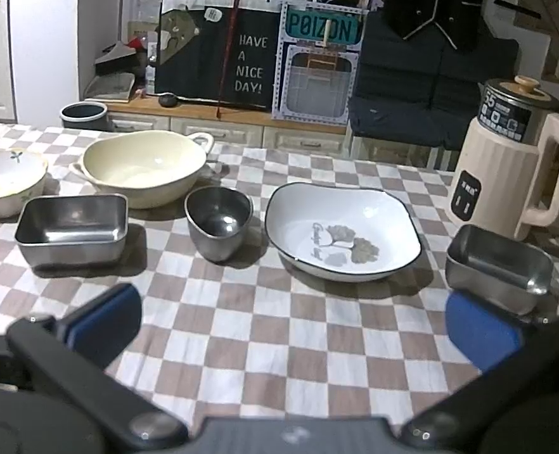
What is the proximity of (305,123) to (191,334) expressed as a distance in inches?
77.70

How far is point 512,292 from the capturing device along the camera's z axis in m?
0.482

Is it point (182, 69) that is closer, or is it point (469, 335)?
point (469, 335)

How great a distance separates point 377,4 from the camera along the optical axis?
193.6 cm

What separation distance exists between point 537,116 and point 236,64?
1.897m

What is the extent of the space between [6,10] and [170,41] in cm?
96.7

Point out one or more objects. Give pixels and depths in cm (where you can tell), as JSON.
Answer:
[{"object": "cream electric kettle", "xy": [511, 164], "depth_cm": 56.2}, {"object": "white dish", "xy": [343, 230], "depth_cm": 62.1}, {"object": "small steel tray", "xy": [499, 265]}]

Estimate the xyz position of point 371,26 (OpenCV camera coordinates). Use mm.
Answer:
(416, -899, 1964)

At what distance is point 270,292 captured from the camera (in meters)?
0.505

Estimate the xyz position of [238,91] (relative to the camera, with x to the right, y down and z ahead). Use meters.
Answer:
(-0.208, -0.678, 2.296)

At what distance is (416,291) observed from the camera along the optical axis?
0.525m

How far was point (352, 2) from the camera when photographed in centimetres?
204.5

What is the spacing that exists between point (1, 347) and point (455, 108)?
231.1 centimetres

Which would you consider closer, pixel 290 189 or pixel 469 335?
pixel 469 335

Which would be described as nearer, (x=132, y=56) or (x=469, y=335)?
(x=469, y=335)

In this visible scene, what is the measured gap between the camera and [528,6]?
1878 mm

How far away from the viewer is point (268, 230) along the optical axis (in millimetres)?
569

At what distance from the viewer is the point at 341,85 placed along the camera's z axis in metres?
2.181
